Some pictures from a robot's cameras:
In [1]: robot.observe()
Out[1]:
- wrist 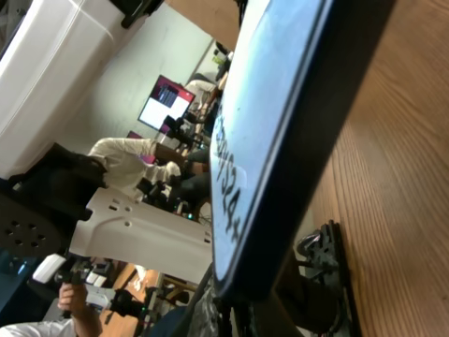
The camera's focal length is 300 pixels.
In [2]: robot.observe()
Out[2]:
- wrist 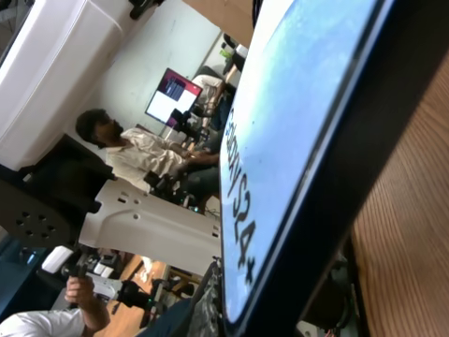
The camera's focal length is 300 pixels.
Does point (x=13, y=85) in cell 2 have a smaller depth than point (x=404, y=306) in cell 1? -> Yes.
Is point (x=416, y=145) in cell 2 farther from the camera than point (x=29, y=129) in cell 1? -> Yes.
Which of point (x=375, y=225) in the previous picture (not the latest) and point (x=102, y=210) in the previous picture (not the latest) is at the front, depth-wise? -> Point (x=102, y=210) in the previous picture (not the latest).
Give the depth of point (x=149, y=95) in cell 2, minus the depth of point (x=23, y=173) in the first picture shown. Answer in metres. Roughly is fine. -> 3.75 metres.
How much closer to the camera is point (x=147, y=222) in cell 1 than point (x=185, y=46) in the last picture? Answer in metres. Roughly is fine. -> 3.57 metres.
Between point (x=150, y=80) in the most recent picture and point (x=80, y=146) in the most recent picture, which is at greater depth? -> Point (x=150, y=80) in the most recent picture.
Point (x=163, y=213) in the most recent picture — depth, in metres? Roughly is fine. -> 0.33 metres.
